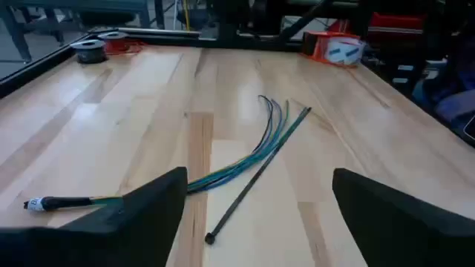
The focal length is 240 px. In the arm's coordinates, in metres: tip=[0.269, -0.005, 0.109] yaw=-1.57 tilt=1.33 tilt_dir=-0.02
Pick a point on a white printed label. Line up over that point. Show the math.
White printed label: at (35, 206)
Where the gripper would land: below the image
Error right in the image ≈ -0.195 m
Error up in the image ≈ 0.068 m
Image right, in the arm's axes = (cos(yaw), sin(yaw)) = (cos(-1.57), sin(-1.57)) = (0.001, -1.000)
Image up, in the arm's axes = (-sin(yaw), cos(yaw)) = (1.000, 0.001)
Move = error right × image right + error up × image up = -0.195 × (0.001, -1.000) + 0.068 × (1.000, 0.001) = (0.068, 0.195) m
New position = tip + move = (0.269, -0.005) + (0.068, 0.195) = (0.337, 0.190) m
Length of the move = √(0.068² + 0.195²) = 0.207 m
Lined up before moving (within 0.02 m)? 0.207 ≥ 0.02, so no
